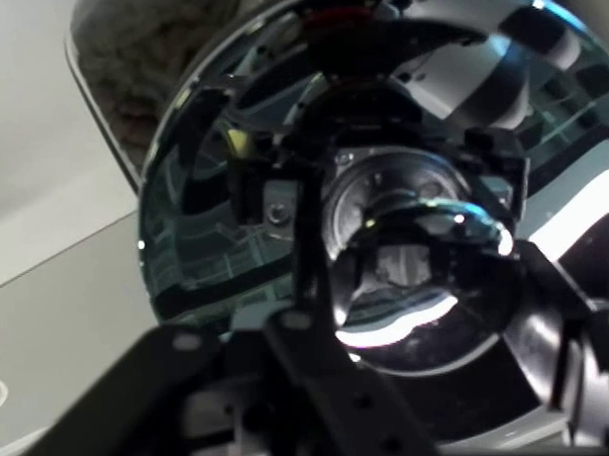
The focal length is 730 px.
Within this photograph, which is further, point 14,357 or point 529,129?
point 14,357

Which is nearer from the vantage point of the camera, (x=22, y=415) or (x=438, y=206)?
(x=438, y=206)

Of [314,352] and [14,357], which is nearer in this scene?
[314,352]

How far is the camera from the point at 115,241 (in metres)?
0.443

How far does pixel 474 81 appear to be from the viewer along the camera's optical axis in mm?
175

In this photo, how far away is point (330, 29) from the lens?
16.7 centimetres

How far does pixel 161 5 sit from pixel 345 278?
100 mm

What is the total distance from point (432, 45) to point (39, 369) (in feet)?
1.156

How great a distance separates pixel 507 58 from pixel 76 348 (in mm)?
338

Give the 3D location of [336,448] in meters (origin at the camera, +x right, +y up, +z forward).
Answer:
(0.004, -0.026, 0.088)

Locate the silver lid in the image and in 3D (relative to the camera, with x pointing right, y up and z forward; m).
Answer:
(405, 115), at (0.024, 0.027, 0.172)

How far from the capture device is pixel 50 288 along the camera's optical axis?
450 mm

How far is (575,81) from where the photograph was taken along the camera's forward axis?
0.570 feet

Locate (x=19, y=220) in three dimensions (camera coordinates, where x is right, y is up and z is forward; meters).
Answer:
(-0.161, 0.004, 0.405)

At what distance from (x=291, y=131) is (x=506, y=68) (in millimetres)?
53

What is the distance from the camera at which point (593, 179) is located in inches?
7.34

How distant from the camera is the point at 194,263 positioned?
0.636ft

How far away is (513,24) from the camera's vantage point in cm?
16.5
